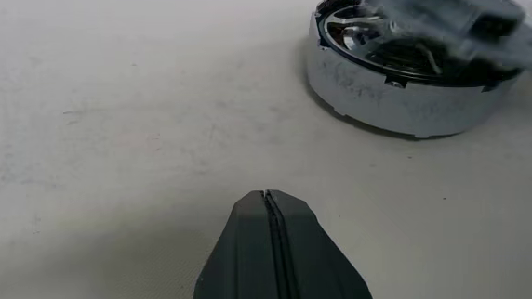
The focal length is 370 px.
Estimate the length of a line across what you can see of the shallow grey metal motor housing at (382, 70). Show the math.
True span ≈ 8.4 cm
Opposite edges: (309, 37), (487, 117)
Apparent span = √((487 - 309)² + (117 - 37)²) = 195 px
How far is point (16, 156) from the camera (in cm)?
14.8
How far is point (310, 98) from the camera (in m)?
0.176
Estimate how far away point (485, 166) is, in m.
0.149
